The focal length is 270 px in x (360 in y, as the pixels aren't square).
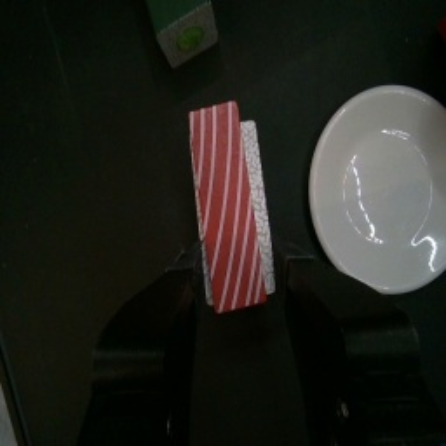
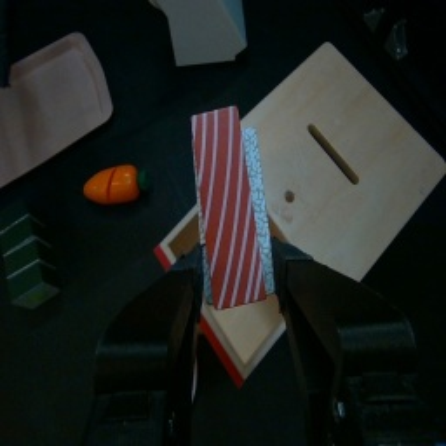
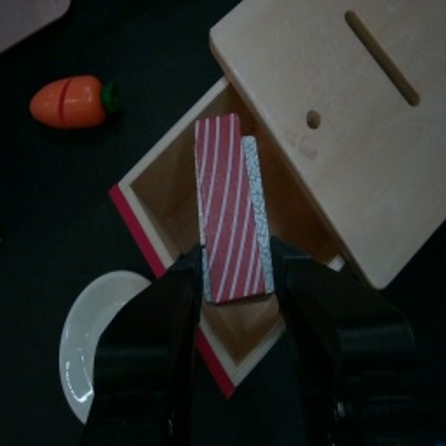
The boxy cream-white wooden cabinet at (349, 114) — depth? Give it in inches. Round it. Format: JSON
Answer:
{"result_in": 6}
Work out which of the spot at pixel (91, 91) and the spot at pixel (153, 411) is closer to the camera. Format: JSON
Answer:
{"result": "spot at pixel (153, 411)"}
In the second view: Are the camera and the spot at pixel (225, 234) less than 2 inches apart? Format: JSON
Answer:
{"result": false}
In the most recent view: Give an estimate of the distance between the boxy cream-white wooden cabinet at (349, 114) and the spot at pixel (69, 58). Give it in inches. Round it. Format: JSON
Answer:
{"result_in": 11}
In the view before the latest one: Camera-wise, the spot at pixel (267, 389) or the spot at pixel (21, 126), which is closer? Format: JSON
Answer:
{"result": "spot at pixel (267, 389)"}
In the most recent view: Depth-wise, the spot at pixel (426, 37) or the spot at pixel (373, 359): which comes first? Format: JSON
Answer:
{"result": "spot at pixel (373, 359)"}
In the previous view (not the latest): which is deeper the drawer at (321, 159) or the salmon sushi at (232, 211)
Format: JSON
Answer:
{"result": "drawer"}
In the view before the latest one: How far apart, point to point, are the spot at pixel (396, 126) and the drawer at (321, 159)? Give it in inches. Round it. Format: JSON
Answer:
{"result_in": 3}
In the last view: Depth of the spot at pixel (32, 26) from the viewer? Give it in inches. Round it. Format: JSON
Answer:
{"result_in": 11}
